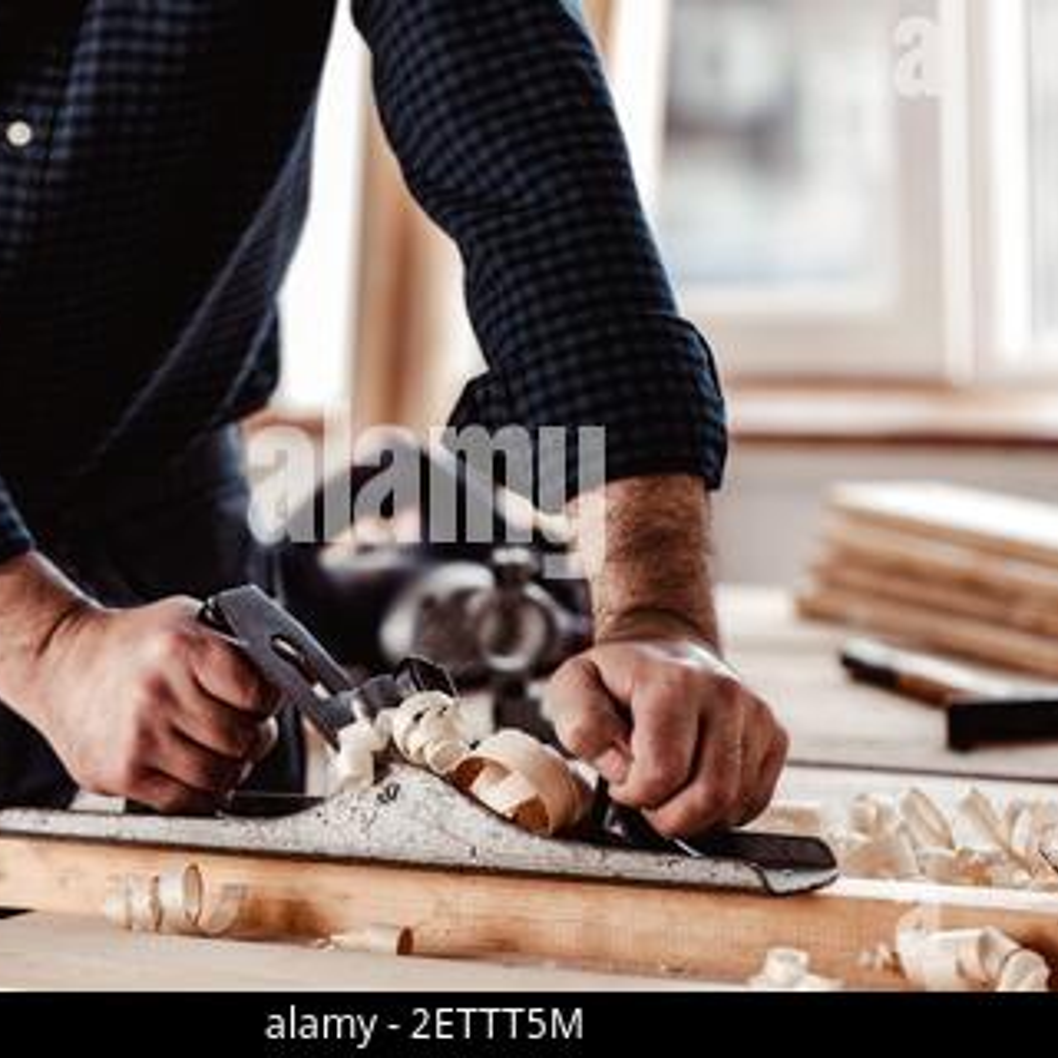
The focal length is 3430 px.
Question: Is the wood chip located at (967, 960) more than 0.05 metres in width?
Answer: No.

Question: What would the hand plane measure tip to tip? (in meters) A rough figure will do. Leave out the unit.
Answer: 0.4

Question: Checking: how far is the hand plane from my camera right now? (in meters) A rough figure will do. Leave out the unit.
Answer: 1.5

